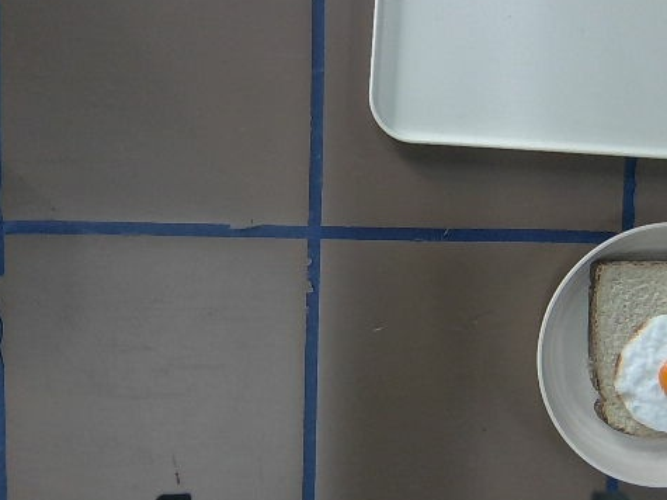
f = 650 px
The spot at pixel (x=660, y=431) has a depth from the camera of 485 mm.
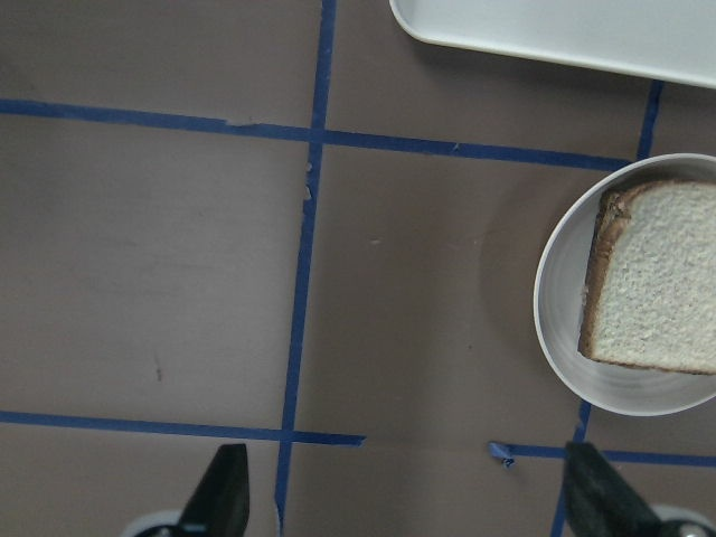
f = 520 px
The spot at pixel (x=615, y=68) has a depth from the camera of 360 mm.
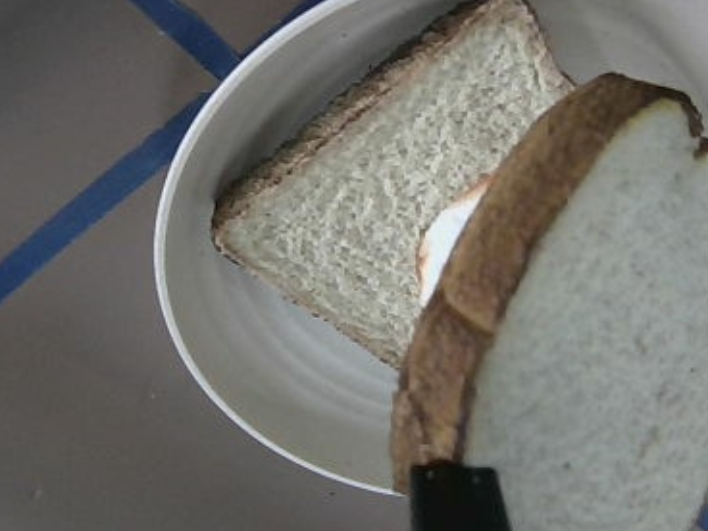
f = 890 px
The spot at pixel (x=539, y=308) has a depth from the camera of 160 mm.
